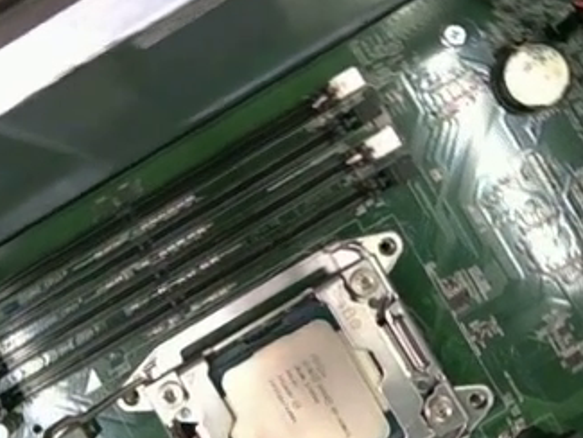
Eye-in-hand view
Prompt: What depth would a depth sensor at the camera report for the point at x=2, y=15, in centimeters?
Response: ~7.5cm.

Prompt: What depth would a depth sensor at the camera report for the point at x=160, y=230, in centimeters?
Response: ~22.2cm.

Prompt: What depth would a depth sensor at the camera report for the point at x=515, y=2, in centimeters?
Response: ~23.1cm.

